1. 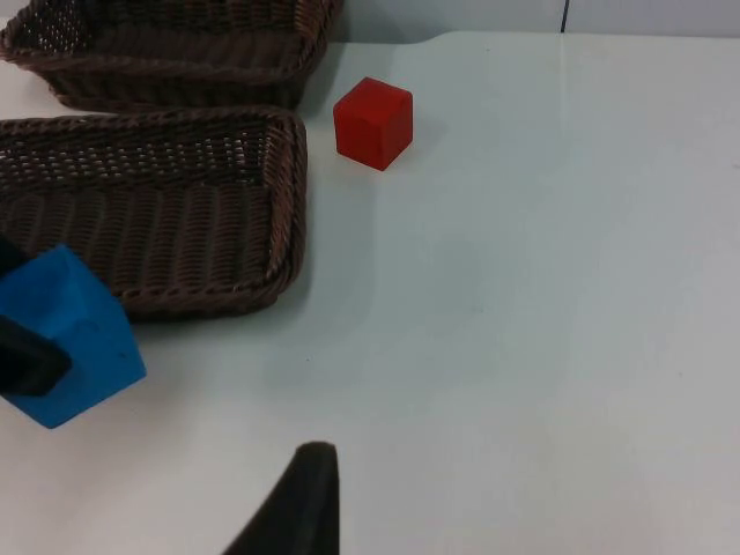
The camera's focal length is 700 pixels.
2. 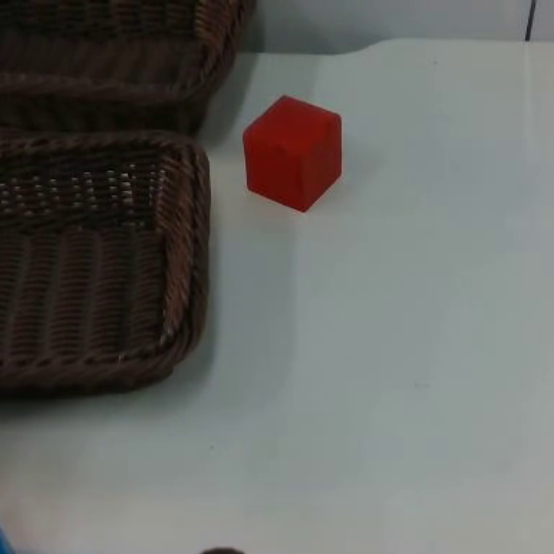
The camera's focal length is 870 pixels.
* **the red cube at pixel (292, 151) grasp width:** 7.4 cm
